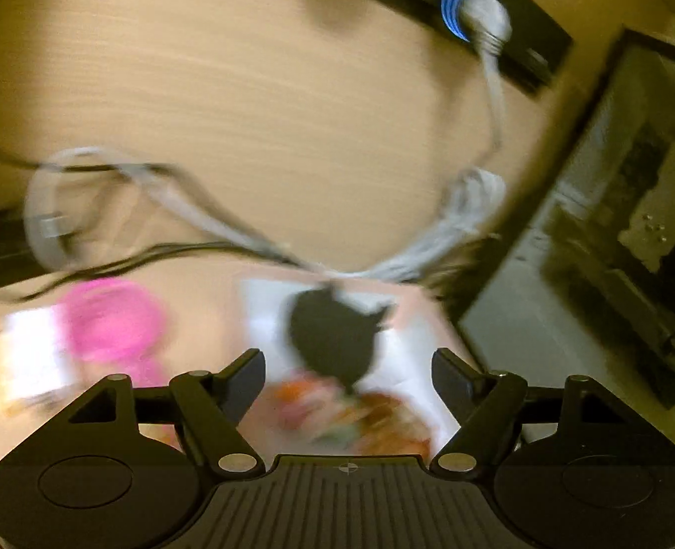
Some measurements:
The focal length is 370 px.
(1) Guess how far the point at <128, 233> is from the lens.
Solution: Close to 33.4 cm.
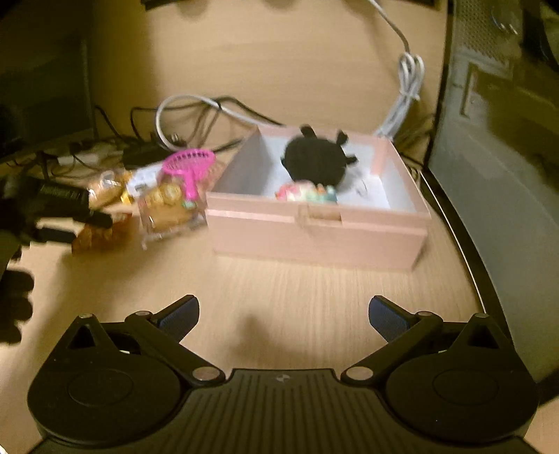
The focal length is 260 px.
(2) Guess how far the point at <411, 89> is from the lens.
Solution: Close to 30.5 cm.
